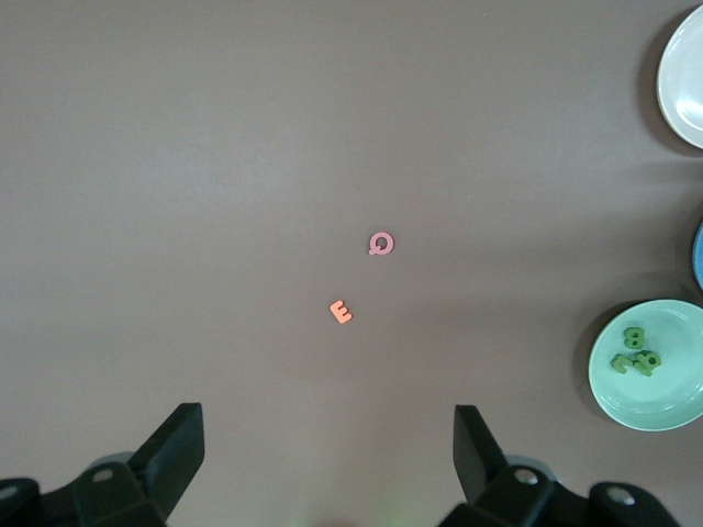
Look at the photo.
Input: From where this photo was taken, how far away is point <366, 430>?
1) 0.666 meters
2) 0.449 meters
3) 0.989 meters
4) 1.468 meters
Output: 1
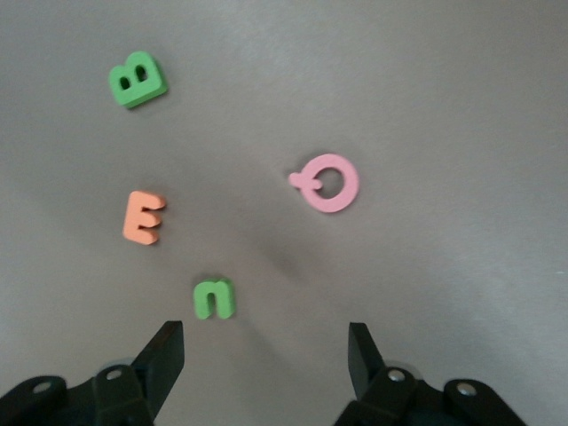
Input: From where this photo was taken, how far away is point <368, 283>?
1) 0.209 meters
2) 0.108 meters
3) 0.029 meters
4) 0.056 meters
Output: 1
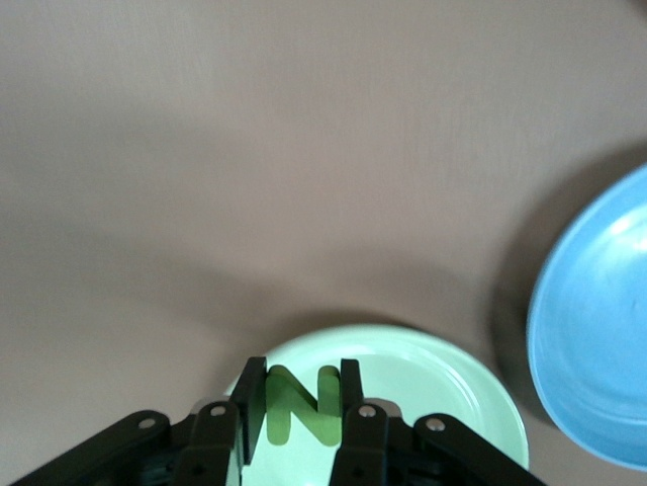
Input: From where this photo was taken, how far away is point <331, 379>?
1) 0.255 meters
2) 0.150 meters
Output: 2
